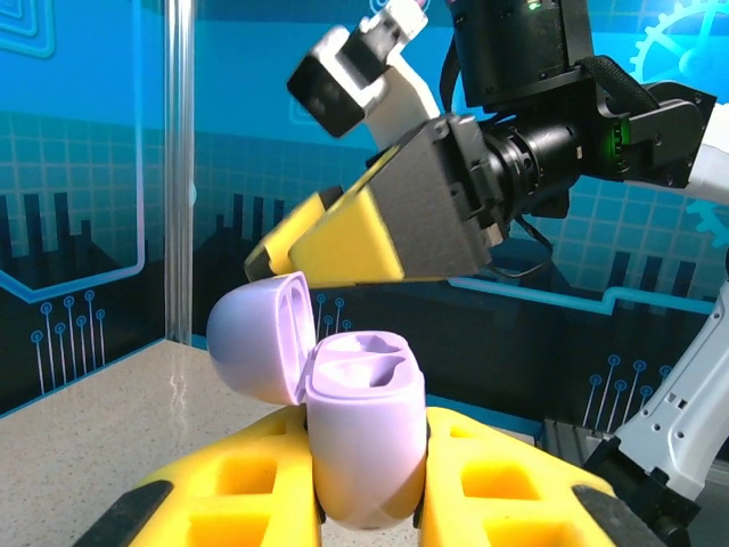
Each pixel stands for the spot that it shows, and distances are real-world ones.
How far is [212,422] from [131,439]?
10.5 centimetres

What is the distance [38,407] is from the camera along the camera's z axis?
628 millimetres

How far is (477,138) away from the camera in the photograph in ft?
0.613

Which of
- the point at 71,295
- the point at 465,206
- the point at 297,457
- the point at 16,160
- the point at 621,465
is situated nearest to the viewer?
the point at 297,457

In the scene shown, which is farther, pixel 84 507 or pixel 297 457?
pixel 84 507

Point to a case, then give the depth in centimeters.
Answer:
(367, 445), 6.7 centimeters

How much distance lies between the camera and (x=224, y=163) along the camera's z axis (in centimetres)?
83.0

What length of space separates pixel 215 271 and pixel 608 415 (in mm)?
751

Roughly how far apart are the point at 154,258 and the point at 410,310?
1.643 feet

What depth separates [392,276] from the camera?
0.156m

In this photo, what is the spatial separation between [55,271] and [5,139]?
196mm

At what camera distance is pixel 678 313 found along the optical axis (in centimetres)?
64.8

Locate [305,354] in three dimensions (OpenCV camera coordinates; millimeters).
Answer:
(-11, 16, 85)

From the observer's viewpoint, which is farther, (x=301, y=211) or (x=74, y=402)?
(x=74, y=402)

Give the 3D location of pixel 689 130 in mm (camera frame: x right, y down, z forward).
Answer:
(182, -80, 246)

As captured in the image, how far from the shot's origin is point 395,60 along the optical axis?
21.2 centimetres

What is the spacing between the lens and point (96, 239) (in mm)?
724

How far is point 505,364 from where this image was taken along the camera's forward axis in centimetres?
74.5
